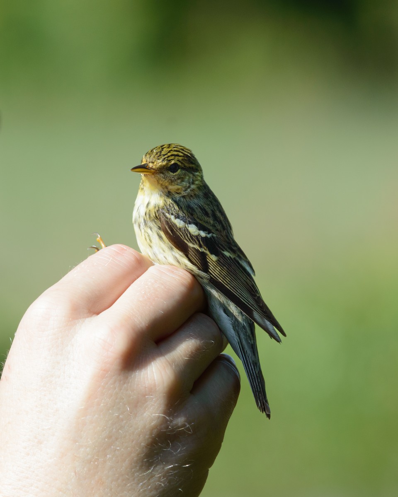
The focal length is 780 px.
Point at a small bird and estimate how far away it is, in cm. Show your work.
Location: (202, 250)
Opposite edges: (149, 151), (270, 415)
Apparent size = sqrt((270 - 149)^2 + (415 - 151)^2) = 290 px
Physical size: about 11.6 cm
Distance from the camera = focal length * physical size / apparent size = 780 * 11.6 / 290 = 31.2 cm
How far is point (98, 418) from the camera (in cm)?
22.0
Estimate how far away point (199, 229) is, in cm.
31.4
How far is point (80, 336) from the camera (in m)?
0.23
